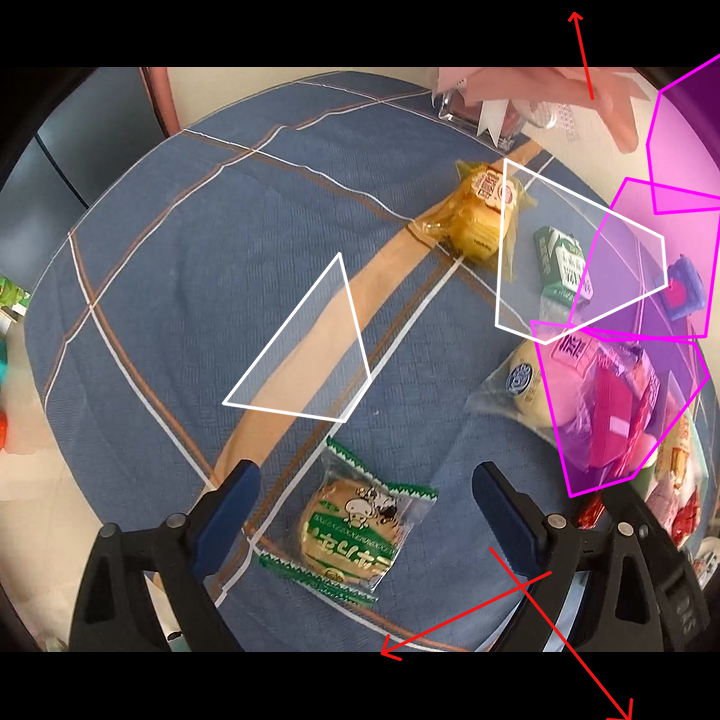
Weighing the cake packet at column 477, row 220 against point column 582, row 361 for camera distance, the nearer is point column 582, row 361.
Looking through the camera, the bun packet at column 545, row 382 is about 12 cm away.
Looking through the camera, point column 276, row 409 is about 14 cm away.
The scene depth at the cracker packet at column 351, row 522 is 11 cm.
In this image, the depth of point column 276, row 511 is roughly 13 cm.
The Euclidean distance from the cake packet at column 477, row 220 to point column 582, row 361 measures 10 cm.
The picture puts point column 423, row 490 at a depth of 13 cm.
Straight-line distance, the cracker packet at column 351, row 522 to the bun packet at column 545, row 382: 12 cm.
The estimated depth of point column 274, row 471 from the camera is 13 cm.
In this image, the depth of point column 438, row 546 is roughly 13 cm.
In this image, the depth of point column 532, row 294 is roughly 17 cm.
